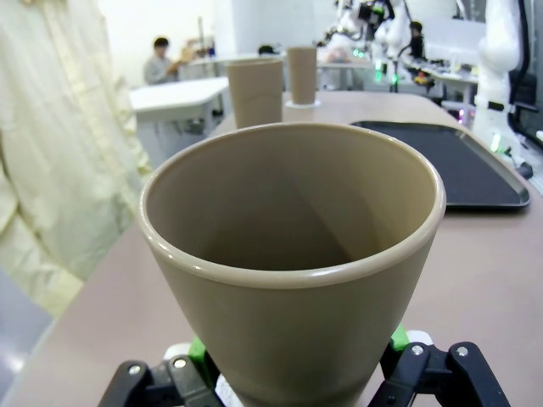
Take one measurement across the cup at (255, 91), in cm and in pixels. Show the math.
True size ≈ 7.4 cm
Edges: (231, 95), (282, 87)
Apparent size = sqrt((282 - 231)^2 + (95 - 87)^2) = 52 px
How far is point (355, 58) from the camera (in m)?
2.030
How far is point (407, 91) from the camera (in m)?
1.940
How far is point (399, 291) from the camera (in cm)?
6.7
